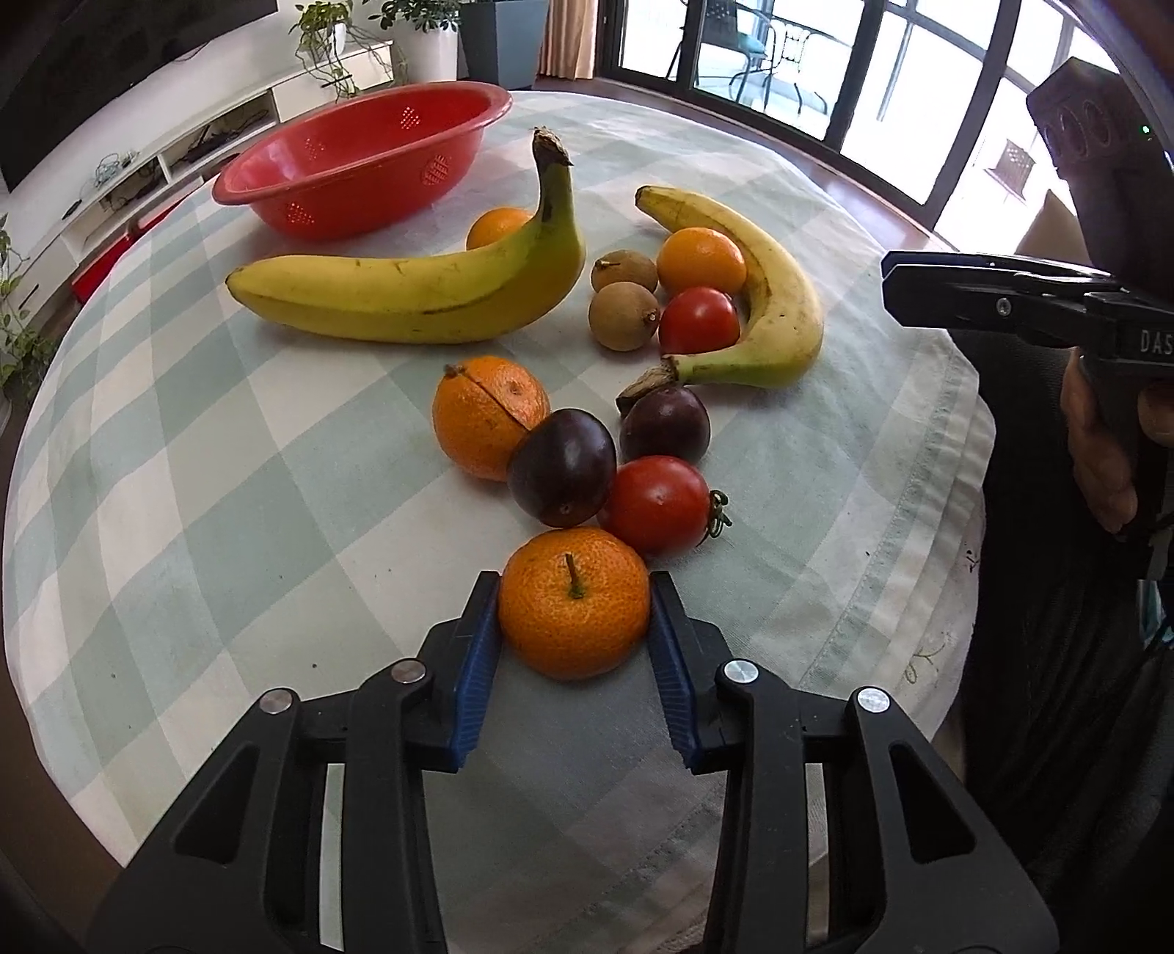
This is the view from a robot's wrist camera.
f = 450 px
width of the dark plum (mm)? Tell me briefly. Looks like 29mm.
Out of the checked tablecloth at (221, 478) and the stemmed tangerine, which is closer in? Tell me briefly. The stemmed tangerine is closest.
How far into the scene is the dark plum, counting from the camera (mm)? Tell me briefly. Around 106mm.
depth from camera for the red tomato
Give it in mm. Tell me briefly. 118mm from the camera.
